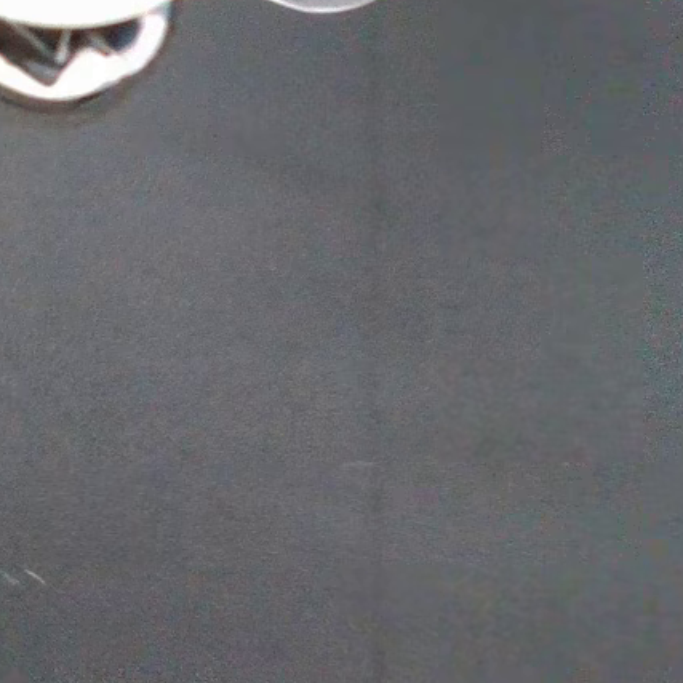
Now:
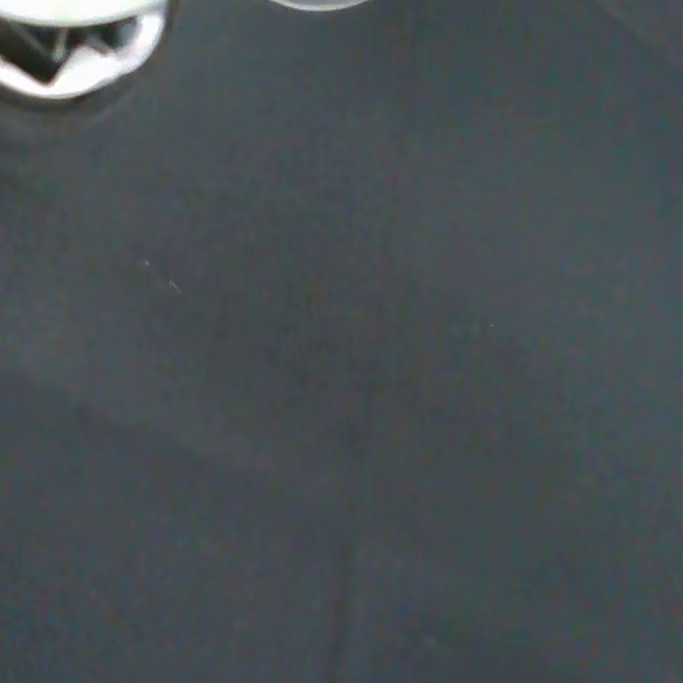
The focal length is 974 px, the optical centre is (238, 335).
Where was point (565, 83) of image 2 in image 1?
[605, 94]
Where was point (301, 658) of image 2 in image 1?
out of view
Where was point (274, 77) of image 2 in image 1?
[168, 226]
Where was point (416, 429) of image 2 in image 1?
[469, 678]
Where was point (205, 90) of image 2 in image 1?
[65, 277]
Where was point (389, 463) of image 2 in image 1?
out of view
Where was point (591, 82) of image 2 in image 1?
[642, 79]
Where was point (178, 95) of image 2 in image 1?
[24, 297]
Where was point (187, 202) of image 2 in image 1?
[50, 444]
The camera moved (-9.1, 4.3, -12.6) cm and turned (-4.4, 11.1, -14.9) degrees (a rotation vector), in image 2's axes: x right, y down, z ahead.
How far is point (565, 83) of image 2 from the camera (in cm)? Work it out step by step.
Match in image 1: (605, 94)
Lens distortion: small
With the camera's turn undone = (605, 94) rotated by (4.4, -11.1, 14.9) degrees = (464, 106)
Parallax in x = 464 − 565 = -101 px
Pixels from centre = 464 − 238 = 226 px
Depth = (focal length × move right − pixels from centre × move ahead) ÷ parallax = (974 × (-9.1) − 226 × (-12.6)) ÷ (-101) = (-8863.4 − (-2847.6)) ÷ (-101) = -6015.8 ÷ (-101) = 59.6 cm
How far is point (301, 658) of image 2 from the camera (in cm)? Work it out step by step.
Match in image 1: out of view, so can't triangulate
Depth ≈ 34.7 cm
